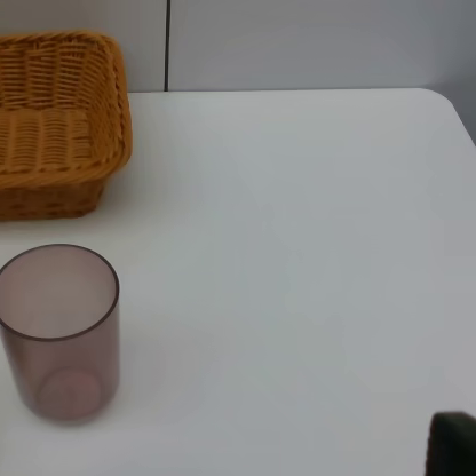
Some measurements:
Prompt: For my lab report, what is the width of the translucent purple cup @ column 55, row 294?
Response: Something like 67 millimetres.

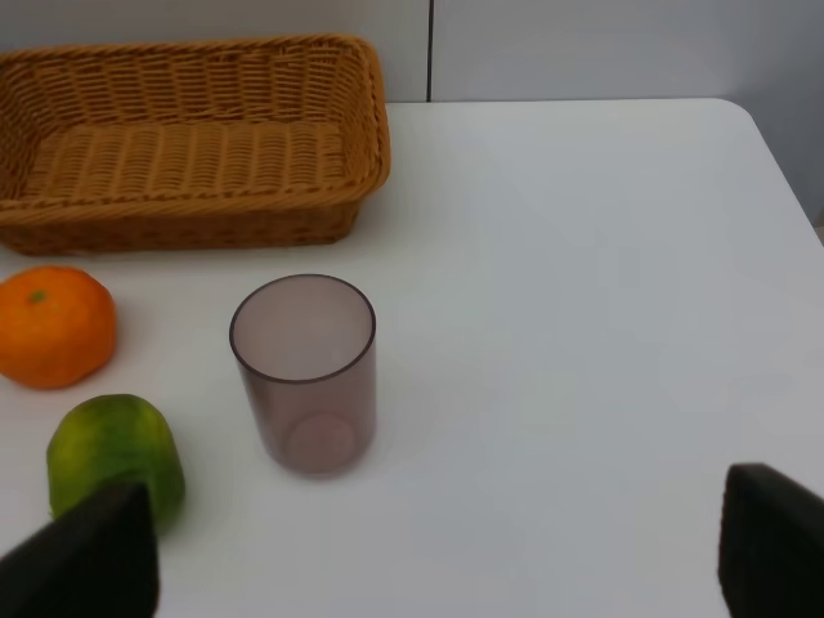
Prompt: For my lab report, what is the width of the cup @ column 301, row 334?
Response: Something like 67 millimetres.

